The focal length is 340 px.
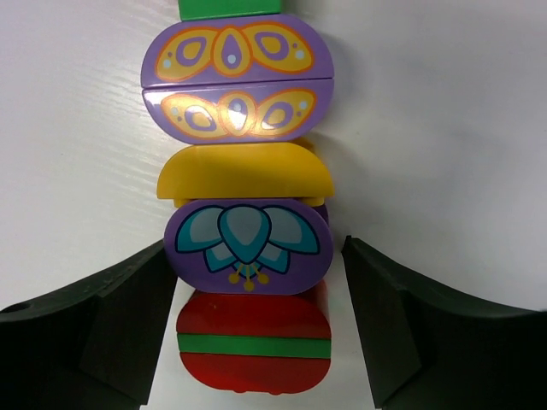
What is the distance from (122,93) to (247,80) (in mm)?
68

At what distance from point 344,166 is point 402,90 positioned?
0.04 meters

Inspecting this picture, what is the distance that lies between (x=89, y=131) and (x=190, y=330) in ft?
0.32

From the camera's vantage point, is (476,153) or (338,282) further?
(338,282)

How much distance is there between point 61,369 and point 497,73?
163 millimetres

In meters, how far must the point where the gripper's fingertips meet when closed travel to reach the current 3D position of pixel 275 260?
0.03

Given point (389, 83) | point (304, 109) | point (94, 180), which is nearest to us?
point (304, 109)

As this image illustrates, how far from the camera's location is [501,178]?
0.445ft

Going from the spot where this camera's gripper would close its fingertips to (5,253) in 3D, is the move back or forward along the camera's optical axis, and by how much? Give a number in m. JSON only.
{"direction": "forward", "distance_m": 0.022}

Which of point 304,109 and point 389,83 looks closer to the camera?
point 304,109

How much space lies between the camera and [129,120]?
5.69 inches

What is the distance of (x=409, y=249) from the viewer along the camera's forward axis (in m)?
0.15

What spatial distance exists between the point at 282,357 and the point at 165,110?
10.3 cm

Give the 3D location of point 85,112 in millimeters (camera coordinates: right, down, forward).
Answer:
(-84, -41, 145)

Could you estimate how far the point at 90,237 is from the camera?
163mm

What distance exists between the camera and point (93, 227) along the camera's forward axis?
0.16 m

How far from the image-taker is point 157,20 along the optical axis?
0.13 meters

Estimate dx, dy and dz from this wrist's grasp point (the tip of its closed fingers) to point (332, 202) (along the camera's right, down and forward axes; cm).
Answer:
(3.1, -2.0, -0.3)

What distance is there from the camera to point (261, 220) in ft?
0.39

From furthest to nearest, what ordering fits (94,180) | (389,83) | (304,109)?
(94,180)
(389,83)
(304,109)

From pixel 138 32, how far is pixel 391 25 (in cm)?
9.9

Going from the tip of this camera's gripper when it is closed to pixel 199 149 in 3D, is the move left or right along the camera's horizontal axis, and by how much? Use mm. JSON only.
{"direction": "left", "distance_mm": 19}

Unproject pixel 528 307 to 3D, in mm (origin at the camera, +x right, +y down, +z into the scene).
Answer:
(114, 46, 151)

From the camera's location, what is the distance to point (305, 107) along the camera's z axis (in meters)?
0.10

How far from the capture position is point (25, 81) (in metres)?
0.14

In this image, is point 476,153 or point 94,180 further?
point 94,180

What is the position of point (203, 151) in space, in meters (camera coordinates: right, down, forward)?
(-0.025, -0.018, 0.114)
